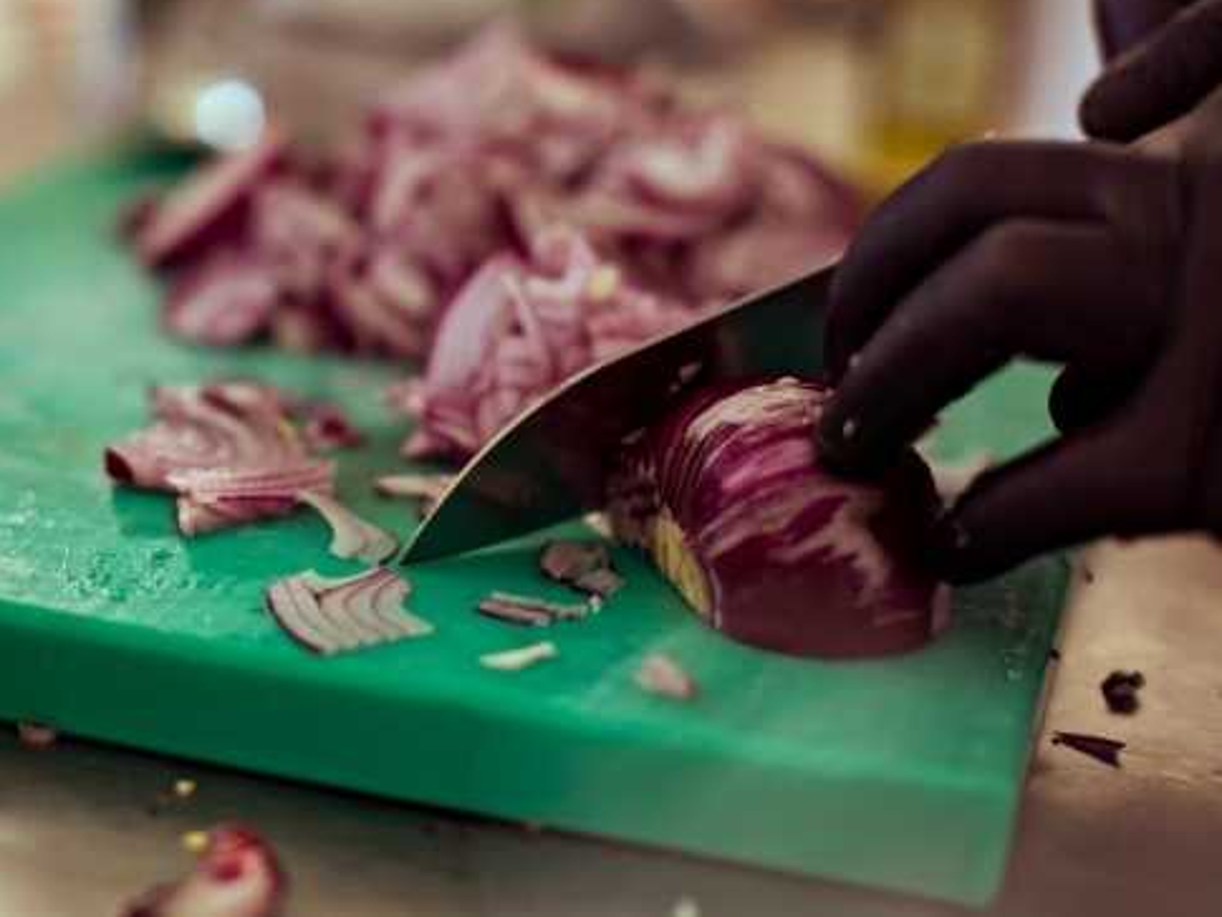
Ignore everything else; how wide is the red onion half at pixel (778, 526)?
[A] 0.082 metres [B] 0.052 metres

[A] 0.082 metres

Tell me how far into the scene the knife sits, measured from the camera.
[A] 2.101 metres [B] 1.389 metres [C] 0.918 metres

[C] 0.918 metres

